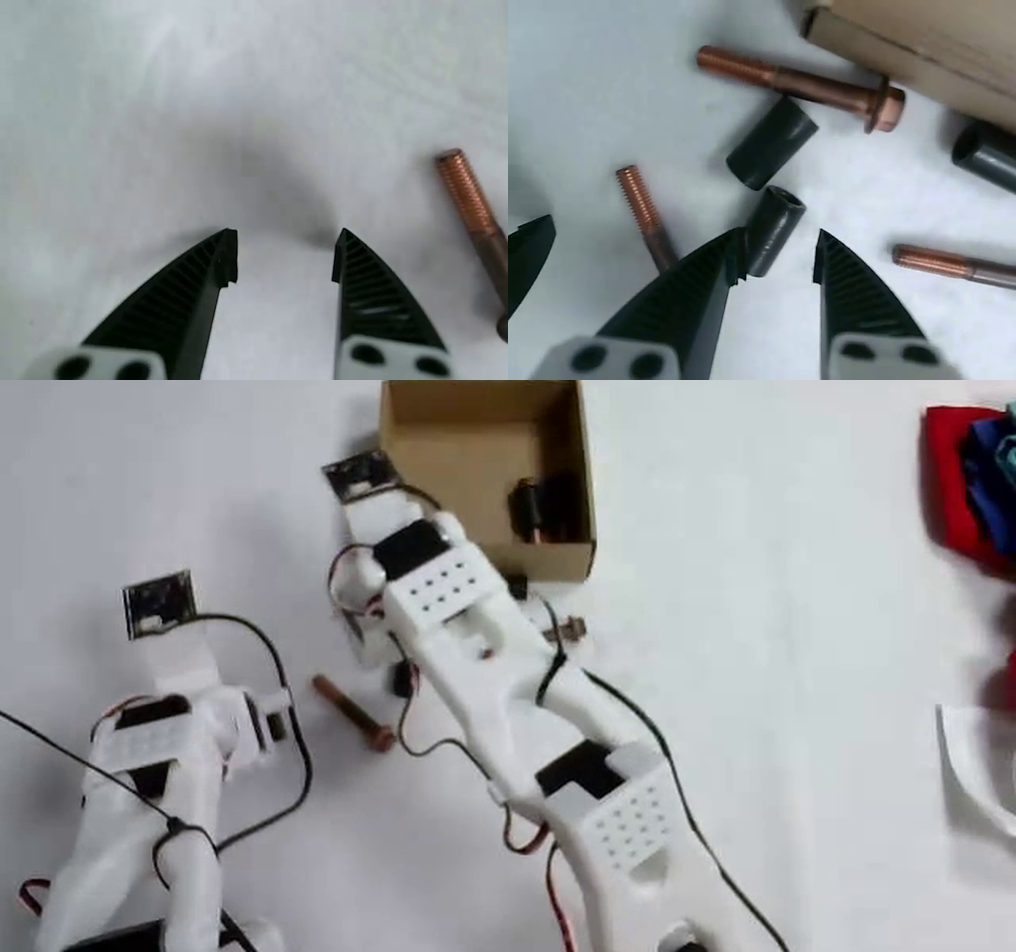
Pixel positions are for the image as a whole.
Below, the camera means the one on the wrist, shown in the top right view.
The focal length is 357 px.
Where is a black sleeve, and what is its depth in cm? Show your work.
Position in the image: (774, 225)
Endpoints: (748, 221), (785, 243)
Size in the image = sqrt((785 - 748)^2 + (243 - 221)^2) = 43 px
Physical size ≈ 1.7 cm
Distance = focal length * physical size / size in the image = 357 * 1.7 / 43 = 14.1 cm
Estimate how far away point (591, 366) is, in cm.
6.9
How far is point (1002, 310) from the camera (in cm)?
15.8
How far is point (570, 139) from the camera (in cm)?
15.0
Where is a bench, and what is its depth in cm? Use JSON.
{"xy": [603, 95], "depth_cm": 14.4}
